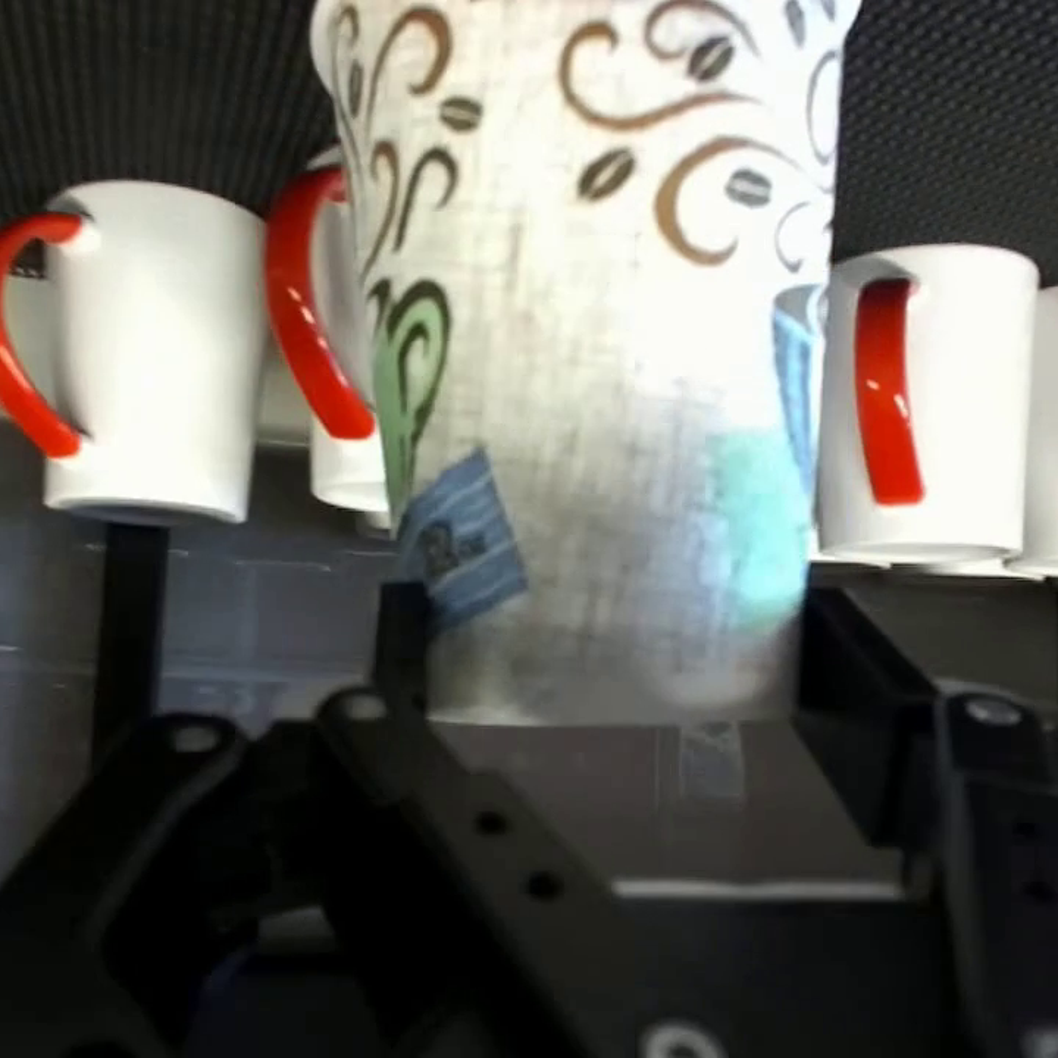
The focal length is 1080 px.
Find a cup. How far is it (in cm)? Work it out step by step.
Pixel: (620, 382)
Edge pixels: (375, 362), (817, 362)
Size in pixels = 817 − 375 = 442 px
Physical size ≈ 6.3 cm
Depth = focal length × physical size ÷ size in pixels = 1080 × 6.3 ÷ 442 = 15.4 cm
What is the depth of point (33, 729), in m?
0.451
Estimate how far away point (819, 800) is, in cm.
56.3
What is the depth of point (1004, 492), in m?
0.405
